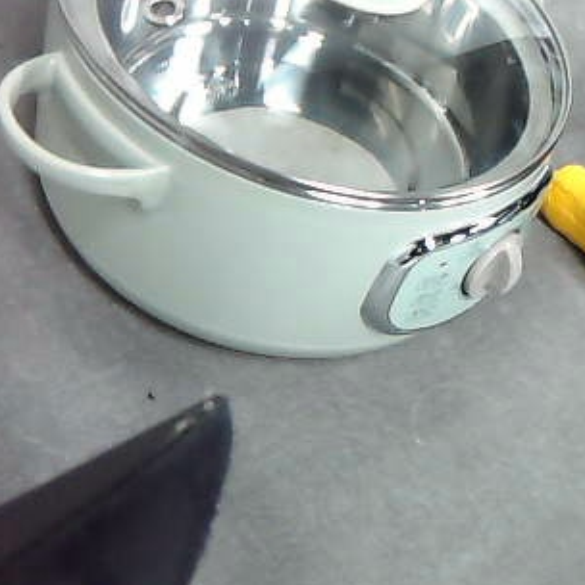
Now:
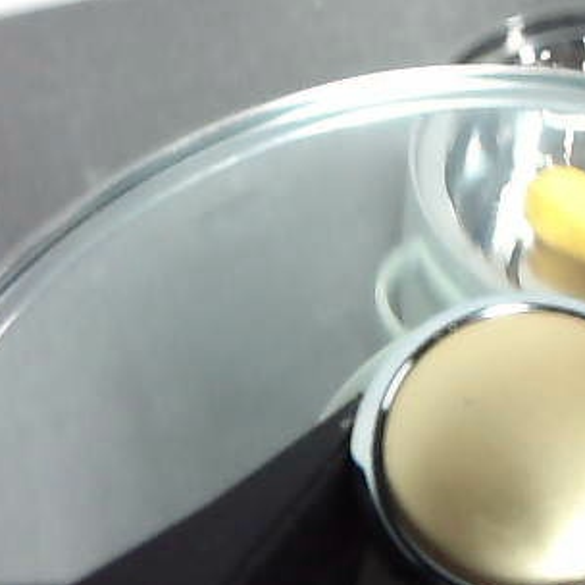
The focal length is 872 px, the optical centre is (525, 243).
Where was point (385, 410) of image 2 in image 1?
moved
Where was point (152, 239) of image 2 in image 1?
out of view
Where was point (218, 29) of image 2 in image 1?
out of view
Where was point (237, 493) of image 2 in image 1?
on the gripper
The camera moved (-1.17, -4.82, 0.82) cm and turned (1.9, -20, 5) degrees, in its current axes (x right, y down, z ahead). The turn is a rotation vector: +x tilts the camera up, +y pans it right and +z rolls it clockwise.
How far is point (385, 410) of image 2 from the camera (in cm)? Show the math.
Same point in image 1: it moved, so can't triangulate
Depth ≈ 10.3 cm
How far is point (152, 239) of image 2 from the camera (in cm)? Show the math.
Same point in image 1: out of view, so can't triangulate
Depth ≈ 19.1 cm
